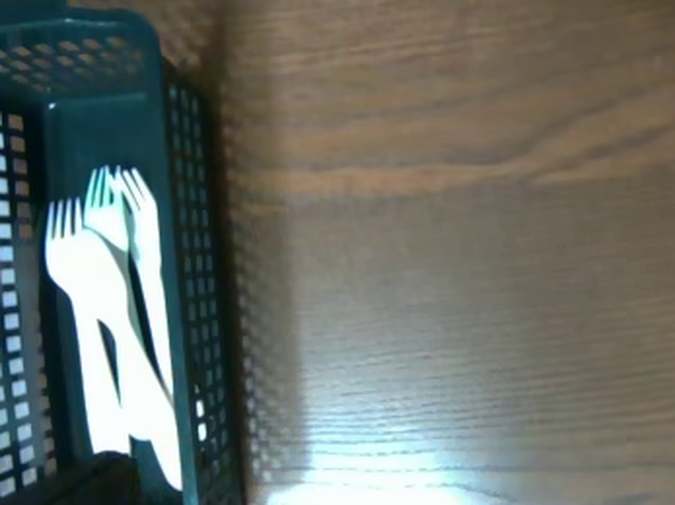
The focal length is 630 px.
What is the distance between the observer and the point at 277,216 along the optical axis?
374 millimetres

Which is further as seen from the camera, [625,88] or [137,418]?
[137,418]

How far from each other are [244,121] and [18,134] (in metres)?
0.123

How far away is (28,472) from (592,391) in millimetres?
313

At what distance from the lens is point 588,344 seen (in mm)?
334

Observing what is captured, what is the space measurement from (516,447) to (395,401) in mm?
74

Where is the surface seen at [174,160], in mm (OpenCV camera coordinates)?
(-75, -43, 313)

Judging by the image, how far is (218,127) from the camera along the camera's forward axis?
38.1 centimetres

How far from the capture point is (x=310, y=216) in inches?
14.55

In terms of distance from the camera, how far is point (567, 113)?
1.100 feet

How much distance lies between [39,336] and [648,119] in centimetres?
36.2

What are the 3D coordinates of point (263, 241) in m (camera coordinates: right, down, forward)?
(-0.041, -0.006, 0.376)

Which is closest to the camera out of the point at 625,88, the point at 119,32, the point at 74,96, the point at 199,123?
the point at 119,32

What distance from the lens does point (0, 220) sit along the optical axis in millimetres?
366

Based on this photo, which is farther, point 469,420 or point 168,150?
point 469,420

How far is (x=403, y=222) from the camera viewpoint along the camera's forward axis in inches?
14.06

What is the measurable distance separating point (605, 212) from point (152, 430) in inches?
11.24

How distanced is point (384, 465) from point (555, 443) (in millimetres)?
99

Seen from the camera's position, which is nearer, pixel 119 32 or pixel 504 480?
pixel 119 32

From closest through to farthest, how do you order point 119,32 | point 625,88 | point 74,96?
point 119,32, point 625,88, point 74,96

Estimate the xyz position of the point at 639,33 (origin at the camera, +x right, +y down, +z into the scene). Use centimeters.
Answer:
(16.3, -11.9, 32.6)

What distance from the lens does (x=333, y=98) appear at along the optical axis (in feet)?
1.199

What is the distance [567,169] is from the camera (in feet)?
1.101
